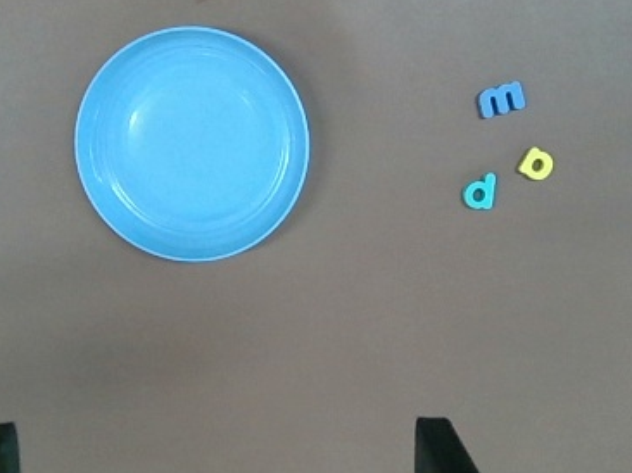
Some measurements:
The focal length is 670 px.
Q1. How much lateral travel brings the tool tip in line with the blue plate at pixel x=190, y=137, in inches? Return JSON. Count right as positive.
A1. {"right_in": -2.1}

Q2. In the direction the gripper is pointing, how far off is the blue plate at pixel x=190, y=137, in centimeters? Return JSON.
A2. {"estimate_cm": 41.9}

